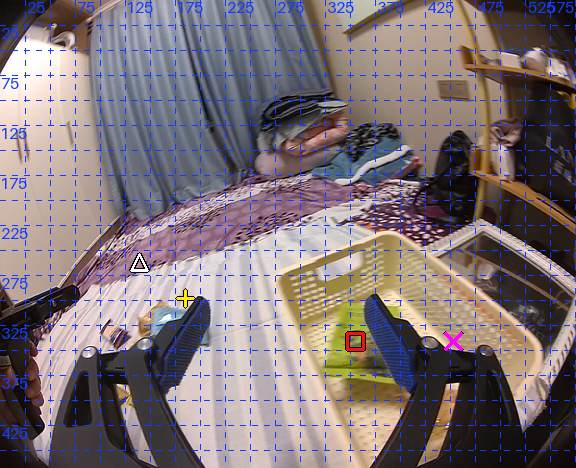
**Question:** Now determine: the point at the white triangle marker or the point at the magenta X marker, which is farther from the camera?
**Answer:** The point at the white triangle marker.

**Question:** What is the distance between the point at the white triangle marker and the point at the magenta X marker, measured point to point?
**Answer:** 112.5 centimetres.

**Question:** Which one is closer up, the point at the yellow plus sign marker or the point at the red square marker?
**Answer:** The point at the red square marker.

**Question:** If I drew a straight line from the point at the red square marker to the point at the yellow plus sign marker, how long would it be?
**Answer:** 40.6 centimetres.

